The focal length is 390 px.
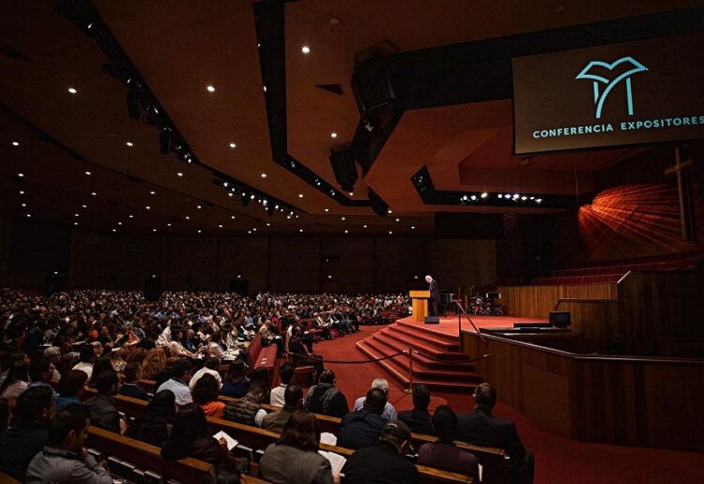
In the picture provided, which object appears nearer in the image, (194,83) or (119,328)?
(194,83)

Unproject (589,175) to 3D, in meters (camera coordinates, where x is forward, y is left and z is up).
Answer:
(12.24, -7.42, 2.07)

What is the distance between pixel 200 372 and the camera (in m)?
4.56

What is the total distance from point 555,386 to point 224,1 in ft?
21.1

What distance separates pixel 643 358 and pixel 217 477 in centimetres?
491

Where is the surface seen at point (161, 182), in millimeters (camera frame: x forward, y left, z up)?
(14508, 7056, 2213)

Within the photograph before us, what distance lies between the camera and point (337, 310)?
16594 mm

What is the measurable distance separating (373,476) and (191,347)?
22.3ft

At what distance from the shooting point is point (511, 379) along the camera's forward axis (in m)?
5.88

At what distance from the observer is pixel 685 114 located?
4137mm

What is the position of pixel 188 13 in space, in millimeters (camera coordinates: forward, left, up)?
(5266, 2207, 3080)

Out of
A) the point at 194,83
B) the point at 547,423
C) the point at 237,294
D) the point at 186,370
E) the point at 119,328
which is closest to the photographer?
the point at 186,370

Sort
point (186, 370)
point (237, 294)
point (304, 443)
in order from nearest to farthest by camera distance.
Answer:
1. point (304, 443)
2. point (186, 370)
3. point (237, 294)

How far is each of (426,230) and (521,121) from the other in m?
20.2

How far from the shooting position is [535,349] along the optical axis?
5.37 m

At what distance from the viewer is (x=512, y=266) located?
14992 mm

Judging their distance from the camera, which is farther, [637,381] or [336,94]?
[336,94]

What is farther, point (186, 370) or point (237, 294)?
point (237, 294)

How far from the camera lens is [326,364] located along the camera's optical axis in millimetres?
9086

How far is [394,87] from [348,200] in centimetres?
1062

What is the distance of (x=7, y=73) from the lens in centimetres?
709

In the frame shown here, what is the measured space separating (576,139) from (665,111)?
89 centimetres

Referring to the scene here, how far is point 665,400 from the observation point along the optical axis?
172 inches
